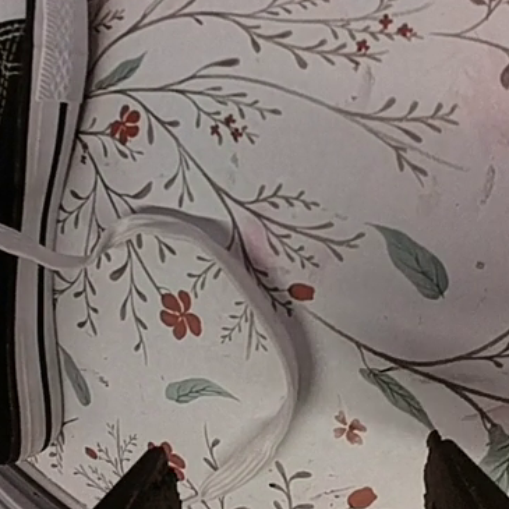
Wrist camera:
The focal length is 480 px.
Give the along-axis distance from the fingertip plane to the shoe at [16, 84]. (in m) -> The forward offset of the shoe at [16, 84] from the gripper's fingertips along the approach axis is 0.098 m.
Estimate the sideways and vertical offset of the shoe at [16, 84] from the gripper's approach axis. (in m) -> To center the shoe at [16, 84] on the tool axis, the gripper moves 0.105 m to the left and 0.070 m up.
